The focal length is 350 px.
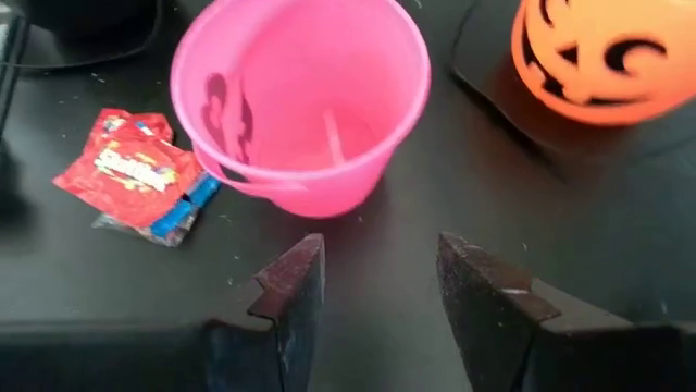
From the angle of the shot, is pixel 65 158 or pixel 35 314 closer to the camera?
pixel 35 314

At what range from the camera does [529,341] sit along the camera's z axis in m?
0.063

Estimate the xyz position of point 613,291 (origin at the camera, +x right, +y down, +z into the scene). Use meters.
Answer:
(0.198, 0.073, 0.260)

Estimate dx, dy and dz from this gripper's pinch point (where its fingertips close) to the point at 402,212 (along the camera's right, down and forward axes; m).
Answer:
(0.034, -0.003, 0.177)

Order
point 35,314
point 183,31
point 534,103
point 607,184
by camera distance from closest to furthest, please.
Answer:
1. point 35,314
2. point 607,184
3. point 534,103
4. point 183,31

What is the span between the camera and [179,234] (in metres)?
0.274

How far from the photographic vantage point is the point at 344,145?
0.999 ft

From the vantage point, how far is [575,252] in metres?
0.271

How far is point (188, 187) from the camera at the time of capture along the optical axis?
0.281 metres

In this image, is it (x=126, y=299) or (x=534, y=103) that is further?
(x=534, y=103)

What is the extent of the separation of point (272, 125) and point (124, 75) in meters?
0.171

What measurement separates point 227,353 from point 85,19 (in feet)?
1.333

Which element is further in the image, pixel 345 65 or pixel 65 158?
pixel 65 158

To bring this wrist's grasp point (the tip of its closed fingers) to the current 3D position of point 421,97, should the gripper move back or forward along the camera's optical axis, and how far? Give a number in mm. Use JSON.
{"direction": "forward", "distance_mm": 78}

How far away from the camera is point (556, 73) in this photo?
0.895 feet

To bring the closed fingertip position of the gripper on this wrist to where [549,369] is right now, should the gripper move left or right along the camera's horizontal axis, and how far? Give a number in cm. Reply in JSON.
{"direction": "right", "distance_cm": 2.3}

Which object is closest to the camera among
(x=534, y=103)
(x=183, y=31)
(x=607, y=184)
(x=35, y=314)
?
(x=35, y=314)

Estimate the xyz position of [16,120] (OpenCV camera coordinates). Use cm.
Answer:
(-31.1, -6.9, 32.8)

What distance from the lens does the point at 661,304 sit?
0.838 feet

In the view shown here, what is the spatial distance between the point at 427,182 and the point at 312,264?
22.6 centimetres

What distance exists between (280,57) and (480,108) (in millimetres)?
184

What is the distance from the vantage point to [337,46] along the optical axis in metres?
0.262

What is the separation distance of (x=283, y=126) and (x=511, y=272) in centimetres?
26.1

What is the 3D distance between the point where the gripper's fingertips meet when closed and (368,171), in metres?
0.095

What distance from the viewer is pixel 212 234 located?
28.2 centimetres

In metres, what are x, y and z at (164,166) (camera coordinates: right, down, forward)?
(-0.145, -0.022, 0.277)

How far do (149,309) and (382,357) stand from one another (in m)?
0.175
